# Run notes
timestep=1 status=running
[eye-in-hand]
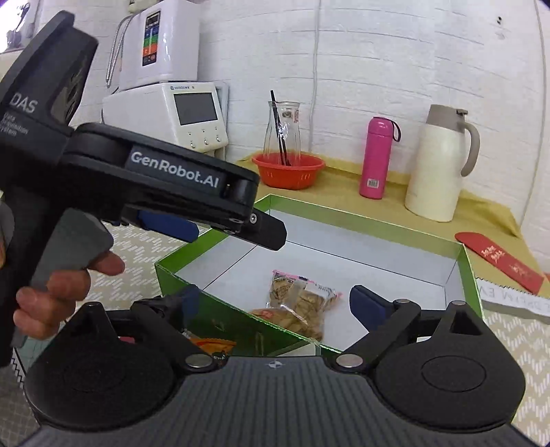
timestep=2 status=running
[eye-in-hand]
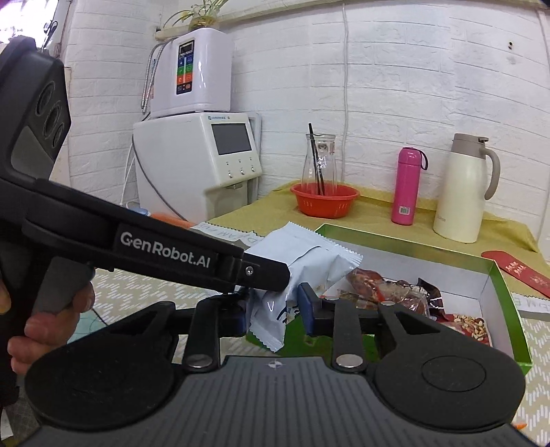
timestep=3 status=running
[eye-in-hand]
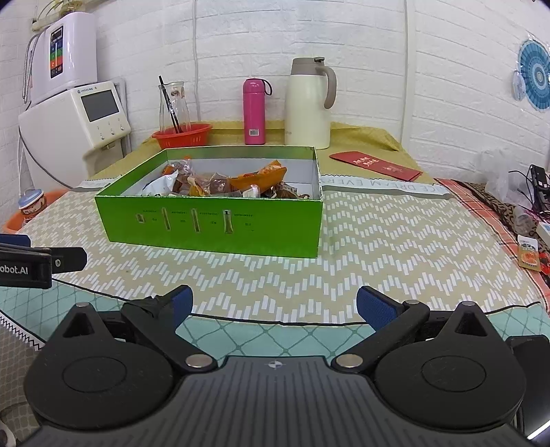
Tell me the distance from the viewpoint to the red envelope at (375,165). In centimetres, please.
About 55.4 cm
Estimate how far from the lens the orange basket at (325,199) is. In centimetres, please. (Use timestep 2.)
About 60.1 cm
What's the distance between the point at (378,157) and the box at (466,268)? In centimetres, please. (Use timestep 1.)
About 39.4 cm
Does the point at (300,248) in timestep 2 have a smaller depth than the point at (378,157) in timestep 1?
Yes
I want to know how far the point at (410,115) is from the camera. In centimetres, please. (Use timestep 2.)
About 58.9 cm
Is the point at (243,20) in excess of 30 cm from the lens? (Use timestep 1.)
Yes
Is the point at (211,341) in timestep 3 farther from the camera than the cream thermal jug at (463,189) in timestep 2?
No
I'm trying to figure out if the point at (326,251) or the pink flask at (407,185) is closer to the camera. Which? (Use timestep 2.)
The point at (326,251)
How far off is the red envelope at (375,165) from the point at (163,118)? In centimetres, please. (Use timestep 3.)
About 58.8 cm
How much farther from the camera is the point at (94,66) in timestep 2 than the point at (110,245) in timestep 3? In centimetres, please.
35.5 cm
